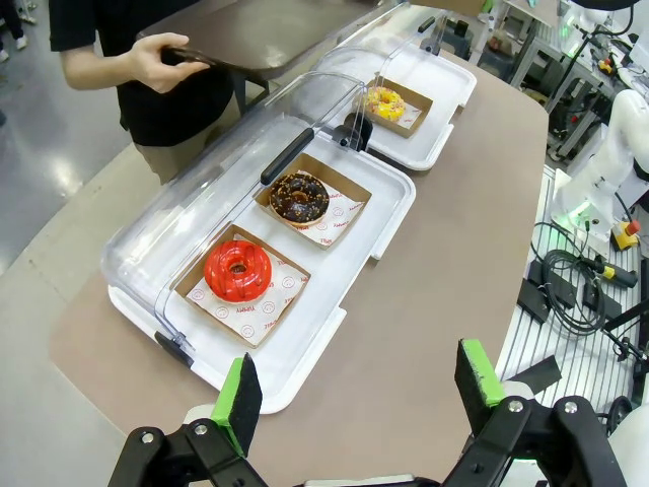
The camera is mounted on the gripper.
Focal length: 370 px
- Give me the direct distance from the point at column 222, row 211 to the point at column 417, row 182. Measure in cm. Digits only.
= 41.1
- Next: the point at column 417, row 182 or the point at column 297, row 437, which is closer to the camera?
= point at column 297, row 437
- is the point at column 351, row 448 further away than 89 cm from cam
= no
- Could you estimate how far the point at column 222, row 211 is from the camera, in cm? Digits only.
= 36.7
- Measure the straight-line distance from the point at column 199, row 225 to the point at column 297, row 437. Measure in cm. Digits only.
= 28.7
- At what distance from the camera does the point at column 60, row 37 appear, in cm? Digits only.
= 41.1
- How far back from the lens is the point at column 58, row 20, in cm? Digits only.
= 39.0
